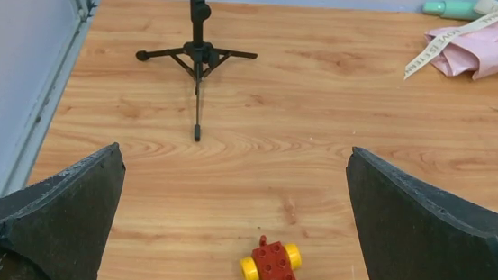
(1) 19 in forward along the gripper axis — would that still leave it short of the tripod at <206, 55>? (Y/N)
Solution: N
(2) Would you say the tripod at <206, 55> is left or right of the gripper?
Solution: The tripod at <206, 55>? left.
